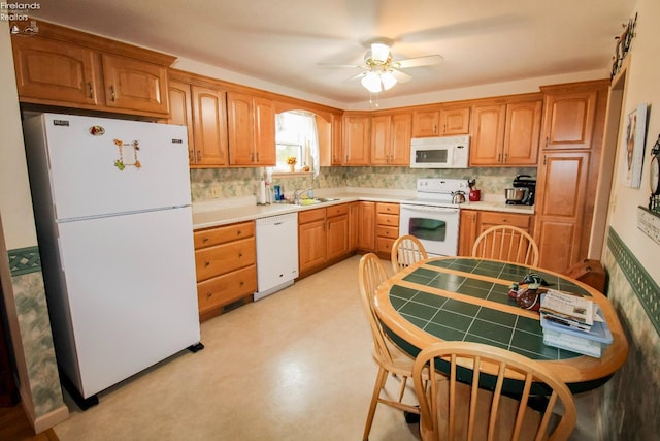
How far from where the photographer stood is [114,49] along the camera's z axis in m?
2.18

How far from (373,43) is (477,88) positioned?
7.25 feet

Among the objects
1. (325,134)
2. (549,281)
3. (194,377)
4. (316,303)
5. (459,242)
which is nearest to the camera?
(549,281)

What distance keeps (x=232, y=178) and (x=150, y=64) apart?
4.91ft

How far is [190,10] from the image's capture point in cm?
204

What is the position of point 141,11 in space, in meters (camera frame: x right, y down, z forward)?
(-1.20, -1.33, 2.06)

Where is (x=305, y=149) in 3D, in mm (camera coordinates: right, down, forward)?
(-349, -1024, 4652)

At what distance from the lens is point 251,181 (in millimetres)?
3904

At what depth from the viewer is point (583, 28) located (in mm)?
2307

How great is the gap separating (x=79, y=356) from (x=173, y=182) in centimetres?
118

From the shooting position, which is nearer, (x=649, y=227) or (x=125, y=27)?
(x=649, y=227)

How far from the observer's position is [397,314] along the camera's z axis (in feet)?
4.67

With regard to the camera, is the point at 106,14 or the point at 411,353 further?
the point at 106,14

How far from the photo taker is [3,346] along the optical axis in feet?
6.50

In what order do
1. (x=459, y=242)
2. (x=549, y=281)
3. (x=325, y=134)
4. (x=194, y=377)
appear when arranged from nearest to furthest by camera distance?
1. (x=549, y=281)
2. (x=194, y=377)
3. (x=459, y=242)
4. (x=325, y=134)

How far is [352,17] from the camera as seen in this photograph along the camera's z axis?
211cm

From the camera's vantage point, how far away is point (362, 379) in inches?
85.0

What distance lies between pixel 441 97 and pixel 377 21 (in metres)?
2.44

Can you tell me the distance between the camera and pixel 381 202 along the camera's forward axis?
4605 mm

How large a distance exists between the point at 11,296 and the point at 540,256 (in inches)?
172

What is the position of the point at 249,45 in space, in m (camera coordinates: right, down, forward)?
(-0.67, -1.43, 2.66)

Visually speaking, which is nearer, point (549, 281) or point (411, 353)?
point (411, 353)

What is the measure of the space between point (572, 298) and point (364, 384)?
131cm
